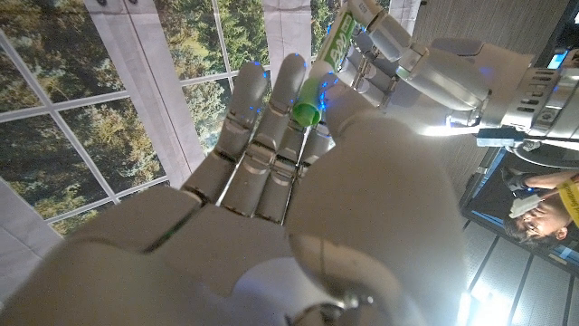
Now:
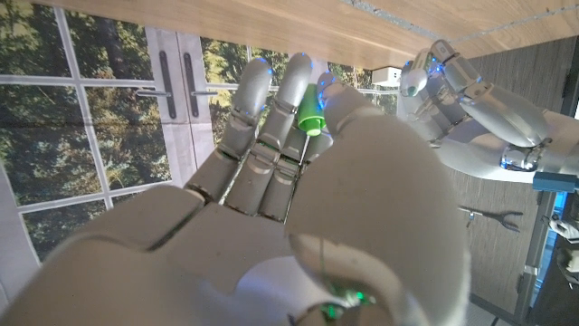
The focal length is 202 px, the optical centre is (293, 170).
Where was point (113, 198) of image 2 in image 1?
[61, 113]
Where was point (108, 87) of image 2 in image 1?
out of view
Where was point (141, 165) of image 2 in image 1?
[81, 71]
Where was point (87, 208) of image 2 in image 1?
[33, 124]
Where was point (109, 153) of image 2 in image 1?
[30, 55]
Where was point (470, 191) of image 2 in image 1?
hidden
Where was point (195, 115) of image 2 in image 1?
[133, 1]
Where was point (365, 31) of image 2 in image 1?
out of view
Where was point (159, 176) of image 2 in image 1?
[109, 85]
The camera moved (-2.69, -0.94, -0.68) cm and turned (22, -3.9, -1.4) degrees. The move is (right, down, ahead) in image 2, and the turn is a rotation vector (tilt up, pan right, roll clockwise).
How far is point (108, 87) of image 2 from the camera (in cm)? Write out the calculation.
In image 1: out of view, so can't triangulate
Depth ≈ 38.3 cm
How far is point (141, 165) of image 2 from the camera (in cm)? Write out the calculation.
In image 1: (81, 71)
Lens distortion: small, but non-square pixels can throw off triangulation
Depth ≈ 42.9 cm
